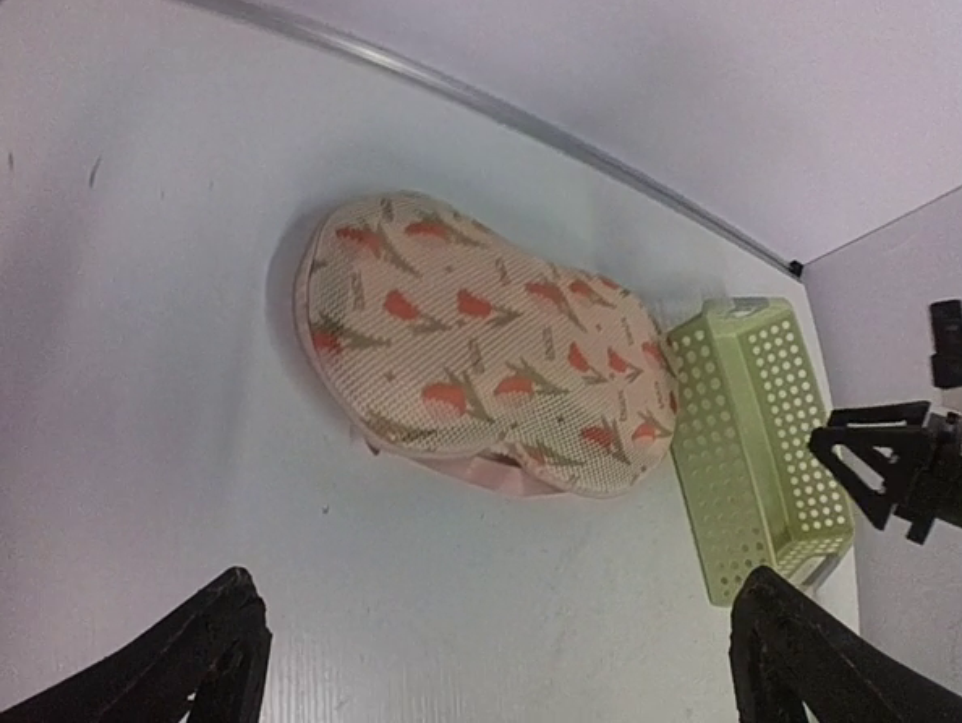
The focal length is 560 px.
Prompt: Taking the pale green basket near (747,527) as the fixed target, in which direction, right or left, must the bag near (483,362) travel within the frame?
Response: right

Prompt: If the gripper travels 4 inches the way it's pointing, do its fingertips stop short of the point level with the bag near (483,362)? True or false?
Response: True

